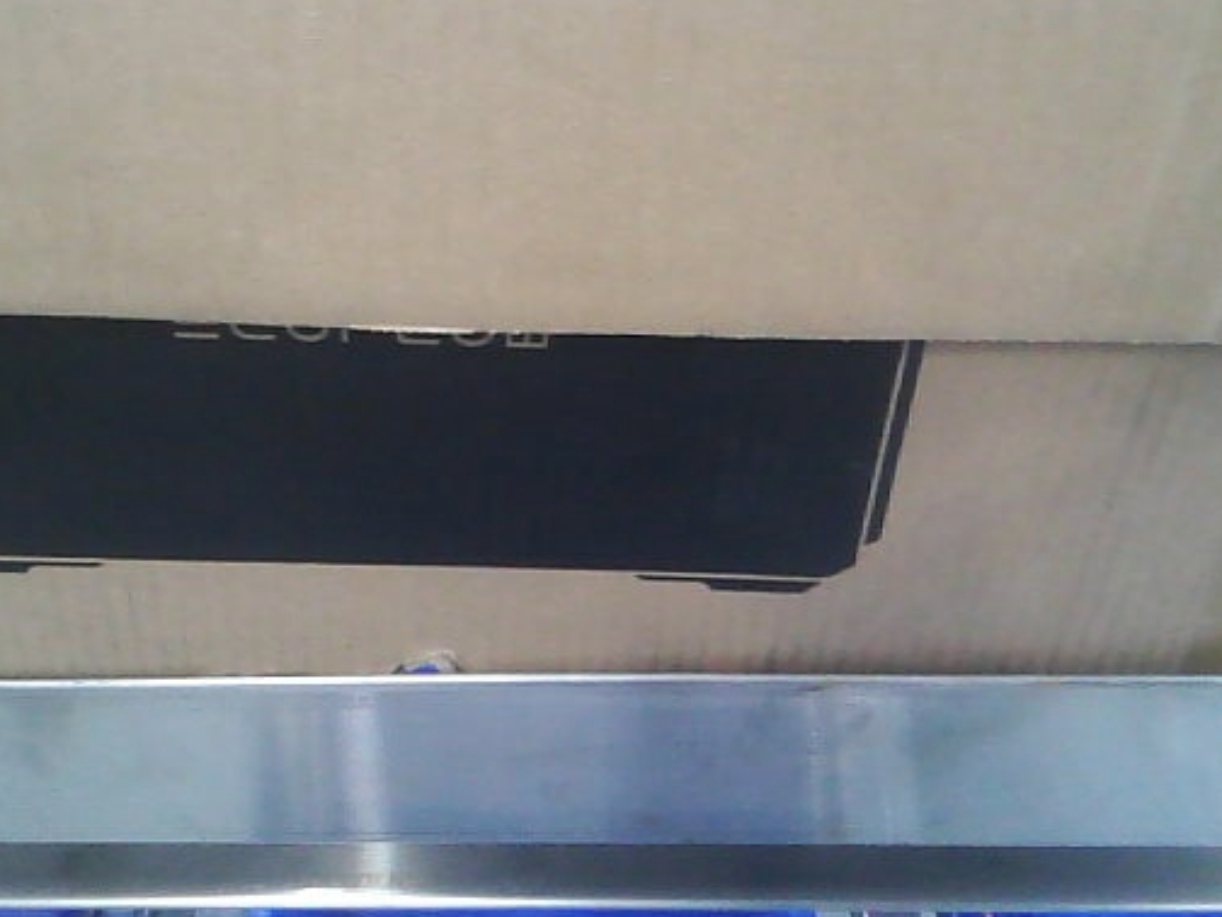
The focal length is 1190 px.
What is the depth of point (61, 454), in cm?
28.3
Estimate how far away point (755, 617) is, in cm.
30.9
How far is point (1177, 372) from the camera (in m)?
0.272
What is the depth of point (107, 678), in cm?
31.9
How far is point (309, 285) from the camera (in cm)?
24.5
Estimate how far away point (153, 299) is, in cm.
24.6
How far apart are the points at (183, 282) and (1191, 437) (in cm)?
23.2
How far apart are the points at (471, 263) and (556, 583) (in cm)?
9.9
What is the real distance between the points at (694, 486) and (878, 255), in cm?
7.5
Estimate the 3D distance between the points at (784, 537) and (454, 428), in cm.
8.7
